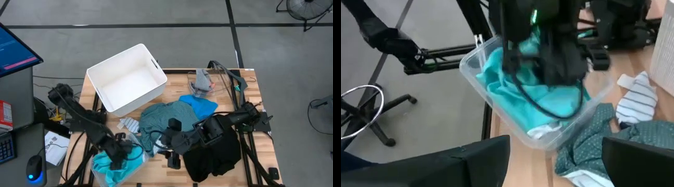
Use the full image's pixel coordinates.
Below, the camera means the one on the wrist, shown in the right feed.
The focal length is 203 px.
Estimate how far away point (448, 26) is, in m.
2.156
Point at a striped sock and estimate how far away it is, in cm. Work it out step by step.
Pixel: (636, 103)
Edges: (622, 97), (657, 97)
Size in pixels = 657 - 622 = 35 px
Actual size ≈ 7.6 cm
Depth = focal length × actual size / size in pixels = 203 × 7.6 / 35 = 44.1 cm
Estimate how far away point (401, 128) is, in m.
1.581
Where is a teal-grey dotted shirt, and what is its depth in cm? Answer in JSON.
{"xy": [661, 137], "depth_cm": 37.4}
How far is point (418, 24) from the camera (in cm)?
224.8
